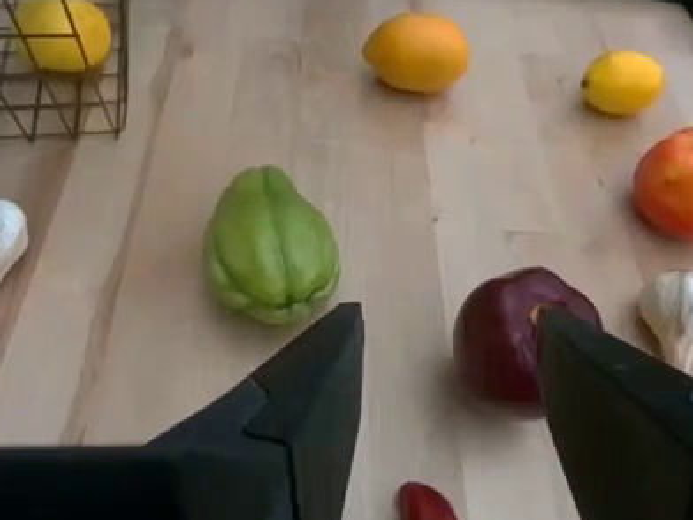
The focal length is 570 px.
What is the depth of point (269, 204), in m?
0.31
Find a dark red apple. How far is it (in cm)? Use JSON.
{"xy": [511, 335], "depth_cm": 26.1}
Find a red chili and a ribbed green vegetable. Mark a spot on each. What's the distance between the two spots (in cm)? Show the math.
Red chili: pixel (432, 517), depth ≈ 26.0 cm
Ribbed green vegetable: pixel (269, 243), depth ≈ 29.0 cm
Difference in the image plane ≈ 14.9 cm
Depth difference = 29.0 − 26.0 = 3.0 cm
Straight-line distance = √(difference in the image plane² + depth difference²) = √(14.9² + 3.0²) = 15.2 cm
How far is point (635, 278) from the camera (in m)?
0.39
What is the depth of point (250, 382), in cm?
7.4
